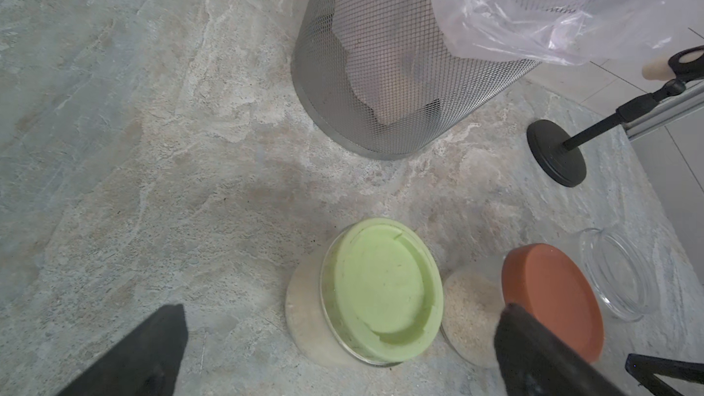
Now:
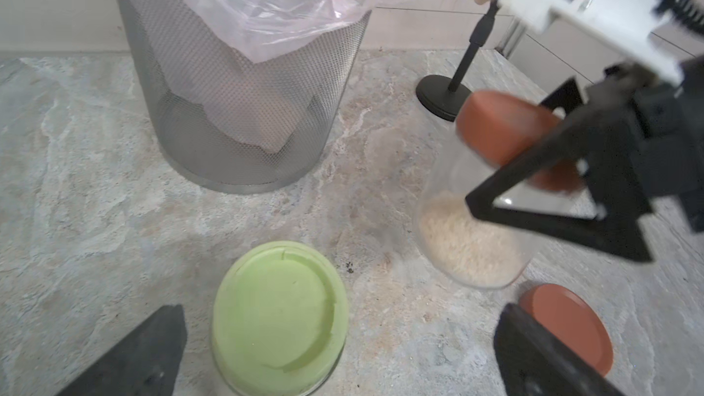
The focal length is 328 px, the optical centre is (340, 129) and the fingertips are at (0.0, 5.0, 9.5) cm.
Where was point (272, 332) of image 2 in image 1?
[372, 296]
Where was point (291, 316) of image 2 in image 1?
[391, 293]
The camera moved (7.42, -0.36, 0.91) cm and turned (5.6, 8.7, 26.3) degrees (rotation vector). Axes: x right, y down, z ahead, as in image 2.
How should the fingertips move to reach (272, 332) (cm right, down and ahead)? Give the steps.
Same point in image 1: (372, 296)
Lens distortion: small
With the camera's turn undone = (372, 296) rotated by (-5.6, -8.7, -26.3) degrees = (404, 312)
Shift in x = 404 - 272 = 132 px
Pixels from centre = 404 - 340 = 64 px
Depth = (focal length · move right - pixels from centre · move ahead) / shift = (328 · 7.42 - 64 · 0.91) / 132 = (2433.76 - 58.24) / 132 = 2375.52 / 132 = 18.0 cm
Right of the camera ≈ -3.7 cm
Down from the camera ≈ 10.4 cm
Offset = (right, down, depth) - fingertips = (-3.7, 10.4, 18.0) - (0.0, 5.0, 9.5) = (-3.7, 5.4, 8.5) cm
Would closing now pinch that exact spot? no
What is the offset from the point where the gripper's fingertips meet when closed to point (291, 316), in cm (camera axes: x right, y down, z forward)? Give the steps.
Same point in image 1: (391, 293)
Lens distortion: small
With the camera's turn undone = (391, 293) rotated by (-5.6, -8.7, -26.3) degrees = (420, 299)
Shift in x = 420 - 291 = 129 px
Pixels from centre = 420 - 340 = 80 px
Depth = (focal length · move right - pixels from centre · move ahead) / shift = (328 · 7.42 - 80 · 0.91) / 129 = (2433.76 - 72.8) / 129 = 2360.96 / 129 = 18.3 cm
Right of the camera ≈ -2.7 cm
Down from the camera ≈ 9.7 cm
Offset = (right, down, depth) - fingertips = (-2.7, 9.7, 18.3) - (0.0, 5.0, 9.5) = (-2.7, 4.7, 8.8) cm
Would closing now pinch that exact spot? no
